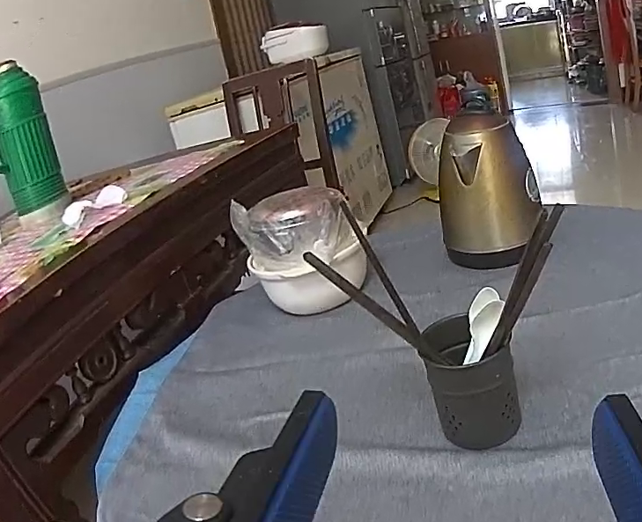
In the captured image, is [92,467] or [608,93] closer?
[92,467]

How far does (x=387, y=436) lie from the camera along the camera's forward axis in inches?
19.89

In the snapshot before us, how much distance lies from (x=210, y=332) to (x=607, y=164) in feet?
8.53

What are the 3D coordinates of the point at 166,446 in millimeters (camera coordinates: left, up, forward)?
(189, -210, 590)

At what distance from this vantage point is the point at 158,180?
0.97 meters

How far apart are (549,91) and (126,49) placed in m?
3.72

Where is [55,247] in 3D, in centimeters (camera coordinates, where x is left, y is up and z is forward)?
(40.2, 1.9, 74.2)

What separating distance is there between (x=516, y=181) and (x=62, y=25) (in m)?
1.80

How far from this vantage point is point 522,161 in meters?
0.71

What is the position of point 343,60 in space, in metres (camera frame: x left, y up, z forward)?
(-0.076, 0.976, 2.536)

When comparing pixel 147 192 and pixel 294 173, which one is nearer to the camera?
pixel 147 192

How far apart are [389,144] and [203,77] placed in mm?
1137

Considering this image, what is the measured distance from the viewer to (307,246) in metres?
0.73

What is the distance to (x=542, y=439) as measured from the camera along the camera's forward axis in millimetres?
431

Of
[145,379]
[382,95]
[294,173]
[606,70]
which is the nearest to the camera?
[145,379]

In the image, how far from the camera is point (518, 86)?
177.72 inches

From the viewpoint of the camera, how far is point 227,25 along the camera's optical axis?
2702mm

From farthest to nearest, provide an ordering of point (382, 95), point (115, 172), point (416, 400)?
point (382, 95), point (115, 172), point (416, 400)

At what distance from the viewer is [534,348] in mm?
554

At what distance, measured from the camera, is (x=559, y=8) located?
13.248ft

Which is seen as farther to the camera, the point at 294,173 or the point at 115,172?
the point at 115,172

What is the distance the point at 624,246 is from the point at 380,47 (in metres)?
2.55

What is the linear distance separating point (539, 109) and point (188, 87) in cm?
304.7
